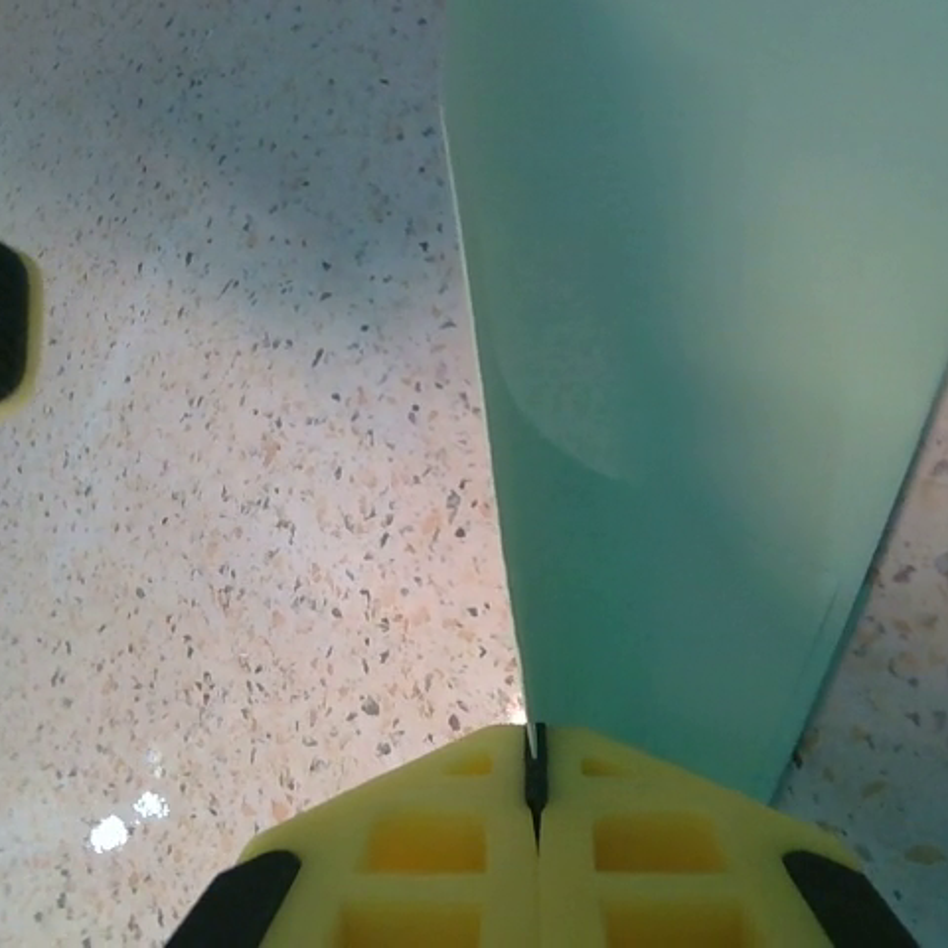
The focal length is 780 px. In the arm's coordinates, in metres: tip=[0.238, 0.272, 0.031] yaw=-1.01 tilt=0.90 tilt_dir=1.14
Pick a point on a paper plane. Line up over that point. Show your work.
Paper plane: pixel (723, 356)
Where the gripper would land: (635, 753)
Offset right in the image ~ 0.018 m
Offset up in the image ~ 0.057 m
Image right, in the arm's axes = (cos(yaw), sin(yaw)) = (cos(-1.01), sin(-1.01)) = (0.532, -0.847)
Image up, in the arm's axes = (-sin(yaw), cos(yaw)) = (0.847, 0.532)
Move = offset right * image right + offset up * image up = 0.018 * (0.532, -0.847) + 0.057 * (0.847, 0.532) = (0.058, 0.015) m
Goal = tip + move = (0.238, 0.272) + (0.058, 0.015) = (0.296, 0.287) m
Distance to move = sqrt(0.058**2 + 0.015**2) = 0.060 m
Lined up already (within 0.02 m)? 0.060 >= 0.02, so no
